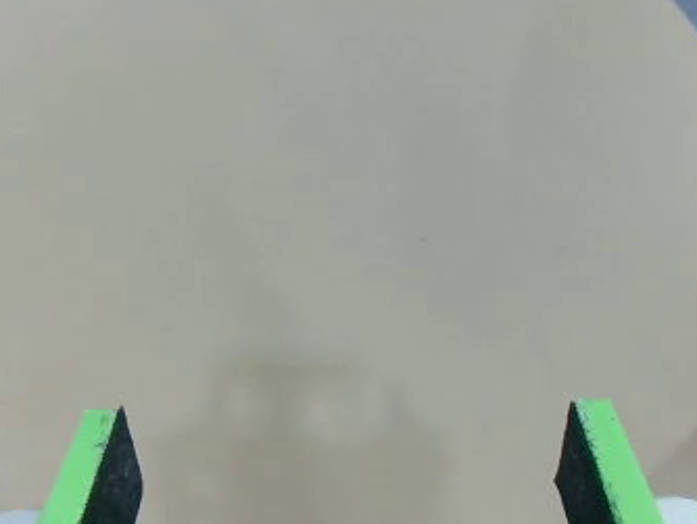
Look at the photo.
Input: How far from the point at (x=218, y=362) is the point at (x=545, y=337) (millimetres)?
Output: approx 200 mm
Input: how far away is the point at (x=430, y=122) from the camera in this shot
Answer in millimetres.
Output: The camera is 482 mm from the point at (x=430, y=122).
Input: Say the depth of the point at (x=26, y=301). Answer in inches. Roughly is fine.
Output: I'd say 17 in.
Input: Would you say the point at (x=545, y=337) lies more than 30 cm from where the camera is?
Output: yes
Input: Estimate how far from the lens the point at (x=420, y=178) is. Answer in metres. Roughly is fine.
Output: The camera is 0.47 m from the point at (x=420, y=178).
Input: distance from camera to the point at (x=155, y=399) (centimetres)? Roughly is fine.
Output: Depth: 43 cm.
